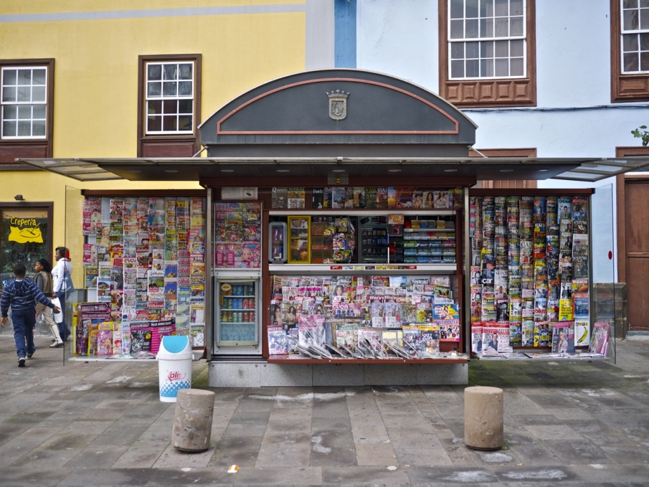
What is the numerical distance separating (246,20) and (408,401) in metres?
9.80

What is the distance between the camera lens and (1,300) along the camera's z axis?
1081 centimetres

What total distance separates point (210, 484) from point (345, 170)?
454 centimetres

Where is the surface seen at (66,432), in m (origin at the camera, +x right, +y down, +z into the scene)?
(-2.87, 2.10, 7.05)

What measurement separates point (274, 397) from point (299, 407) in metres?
0.60

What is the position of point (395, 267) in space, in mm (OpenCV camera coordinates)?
(1024, 344, 9188)

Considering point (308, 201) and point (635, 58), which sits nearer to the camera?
point (308, 201)

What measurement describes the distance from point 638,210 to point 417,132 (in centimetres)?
726

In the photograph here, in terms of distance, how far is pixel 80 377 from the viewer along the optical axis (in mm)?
10102

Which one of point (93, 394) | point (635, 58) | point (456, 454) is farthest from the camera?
point (635, 58)

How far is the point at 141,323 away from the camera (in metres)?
9.32

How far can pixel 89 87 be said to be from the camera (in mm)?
14570

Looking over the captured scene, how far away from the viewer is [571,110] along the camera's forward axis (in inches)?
539

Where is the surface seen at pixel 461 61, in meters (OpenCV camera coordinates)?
(3.01, -4.02, 13.98)

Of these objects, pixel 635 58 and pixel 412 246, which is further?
pixel 635 58

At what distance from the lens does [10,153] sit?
14625 millimetres

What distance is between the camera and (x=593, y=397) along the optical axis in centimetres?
854

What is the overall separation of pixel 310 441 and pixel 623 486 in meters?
3.00

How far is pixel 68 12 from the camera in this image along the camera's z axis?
1465 cm

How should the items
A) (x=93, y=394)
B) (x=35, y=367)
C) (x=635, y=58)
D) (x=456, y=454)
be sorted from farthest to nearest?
(x=635, y=58)
(x=35, y=367)
(x=93, y=394)
(x=456, y=454)

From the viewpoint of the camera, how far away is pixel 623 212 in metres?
13.6

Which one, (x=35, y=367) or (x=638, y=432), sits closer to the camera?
(x=638, y=432)

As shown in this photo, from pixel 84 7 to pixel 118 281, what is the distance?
8.27 metres
